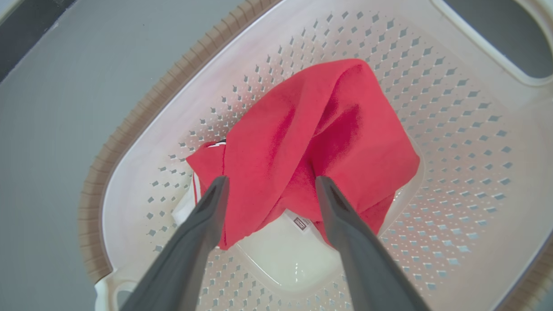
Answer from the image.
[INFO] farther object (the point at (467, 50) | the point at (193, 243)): the point at (467, 50)
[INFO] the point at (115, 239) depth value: 16.5 centimeters
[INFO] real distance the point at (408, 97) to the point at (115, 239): 26.6 centimeters
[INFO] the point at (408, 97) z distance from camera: 19.1 centimeters
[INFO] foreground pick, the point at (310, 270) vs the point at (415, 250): the point at (415, 250)
